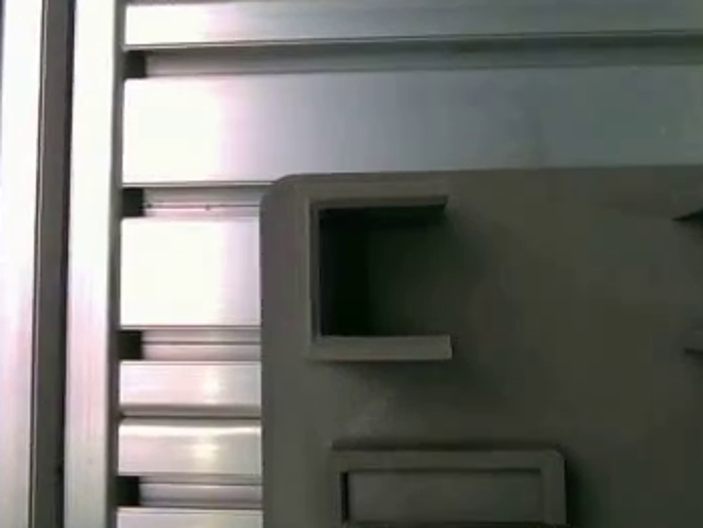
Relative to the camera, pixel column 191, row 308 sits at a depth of 21.9 cm.
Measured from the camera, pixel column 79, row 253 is 22.1 cm away.
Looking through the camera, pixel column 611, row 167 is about 20.9 cm away.
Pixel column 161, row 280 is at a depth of 22.0 cm.
